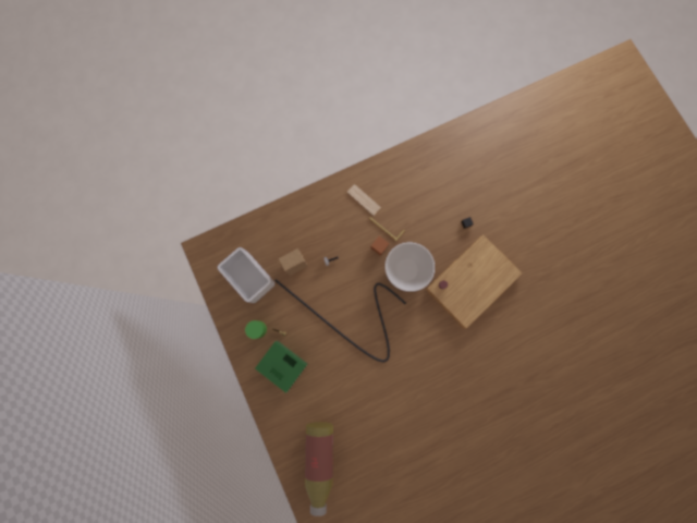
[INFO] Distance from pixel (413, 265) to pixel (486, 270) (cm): 15.3
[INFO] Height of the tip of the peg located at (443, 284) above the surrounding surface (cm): 1.3
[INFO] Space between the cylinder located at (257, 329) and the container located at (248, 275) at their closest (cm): 3.9
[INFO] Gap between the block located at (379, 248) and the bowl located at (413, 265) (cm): 1.8
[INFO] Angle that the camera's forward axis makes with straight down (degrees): 9
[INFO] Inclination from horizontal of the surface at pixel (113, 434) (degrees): 90
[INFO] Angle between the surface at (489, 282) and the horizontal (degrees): 0
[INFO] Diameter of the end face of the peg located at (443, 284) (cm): 1.7
